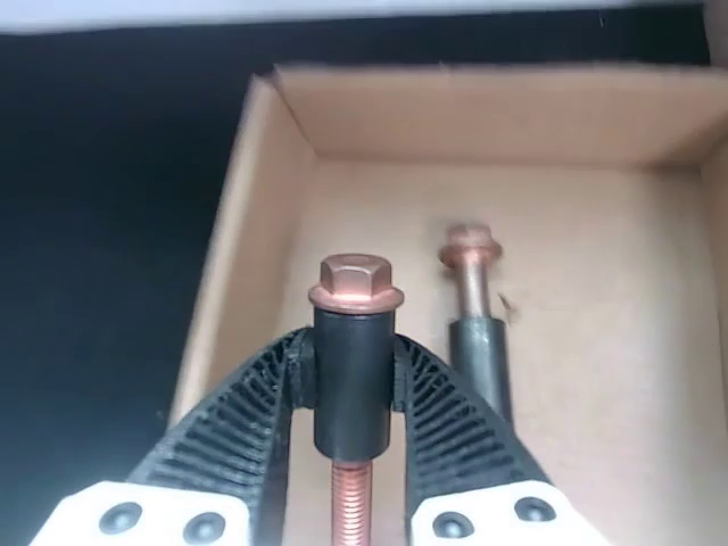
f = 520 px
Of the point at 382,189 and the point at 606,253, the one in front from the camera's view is the point at 606,253.
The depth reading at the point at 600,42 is 22.4 cm.
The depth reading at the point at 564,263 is 18.2 cm.
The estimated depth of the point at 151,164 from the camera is 24.9 cm.
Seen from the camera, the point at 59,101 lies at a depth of 28.0 cm.
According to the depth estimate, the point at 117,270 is 22.9 cm from the camera.
